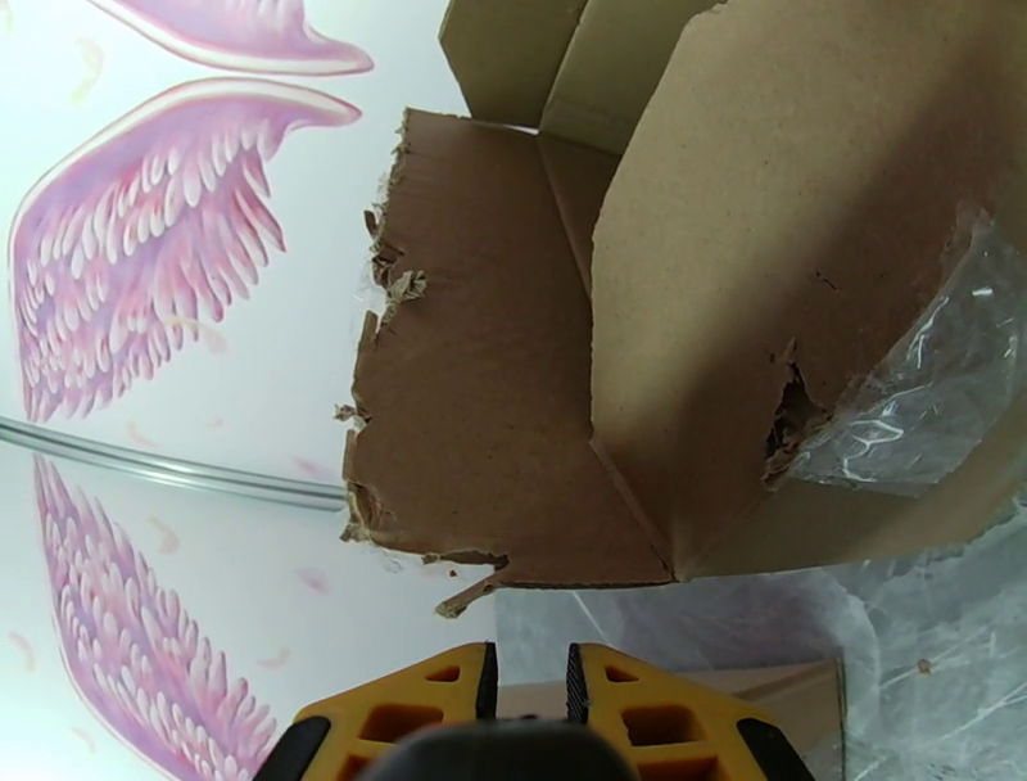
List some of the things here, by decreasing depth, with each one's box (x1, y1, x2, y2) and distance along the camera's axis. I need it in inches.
white cabinet with wings: [0, 0, 463, 487]; 14.1 in
flat cardboard piece: [497, 662, 845, 781]; 7.4 in
flat cardboard piece: [344, 112, 670, 613]; 4.6 in
torn brown cardboard box: [344, 0, 1027, 614]; 3.8 in
flat cardboard piece: [592, 0, 1027, 578]; 2.9 in
clear plastic tape: [790, 216, 1027, 497]; 2.7 in

